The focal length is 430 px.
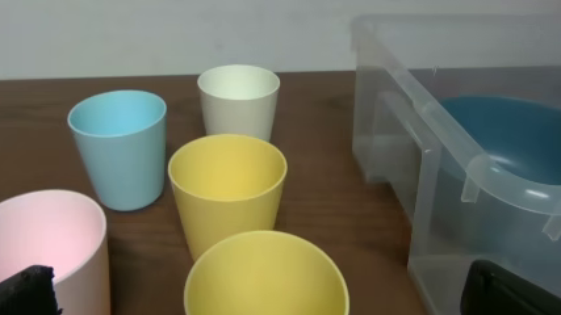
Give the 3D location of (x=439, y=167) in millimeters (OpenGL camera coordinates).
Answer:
(90, -5, -250)

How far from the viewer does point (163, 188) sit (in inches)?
15.05

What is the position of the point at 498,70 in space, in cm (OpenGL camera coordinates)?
(21.5, 8.7, -43.2)

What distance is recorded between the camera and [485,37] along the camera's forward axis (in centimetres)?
40.8

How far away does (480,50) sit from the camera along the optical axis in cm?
41.6

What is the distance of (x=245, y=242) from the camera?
22.6 cm

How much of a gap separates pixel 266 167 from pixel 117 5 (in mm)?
355

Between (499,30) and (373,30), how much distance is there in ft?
0.42

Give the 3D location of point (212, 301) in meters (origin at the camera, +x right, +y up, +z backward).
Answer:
(-0.036, -0.074, -0.222)

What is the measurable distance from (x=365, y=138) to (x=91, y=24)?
1.247 ft

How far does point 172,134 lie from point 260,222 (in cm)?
22.0

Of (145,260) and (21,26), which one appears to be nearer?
(145,260)

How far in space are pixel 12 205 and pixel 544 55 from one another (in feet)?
1.56

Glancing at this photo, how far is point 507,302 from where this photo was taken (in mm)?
75

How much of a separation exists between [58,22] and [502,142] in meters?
0.53

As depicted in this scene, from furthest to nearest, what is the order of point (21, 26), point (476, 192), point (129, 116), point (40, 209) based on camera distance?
point (21, 26)
point (129, 116)
point (40, 209)
point (476, 192)

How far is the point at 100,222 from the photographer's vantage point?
9.27 inches

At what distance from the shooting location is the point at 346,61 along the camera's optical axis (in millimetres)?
613

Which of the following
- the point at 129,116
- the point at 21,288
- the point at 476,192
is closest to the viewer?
the point at 21,288

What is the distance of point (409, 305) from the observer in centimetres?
29.9

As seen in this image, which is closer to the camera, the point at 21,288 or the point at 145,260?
the point at 21,288

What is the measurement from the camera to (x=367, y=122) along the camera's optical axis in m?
0.39

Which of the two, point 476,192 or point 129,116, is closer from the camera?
point 476,192
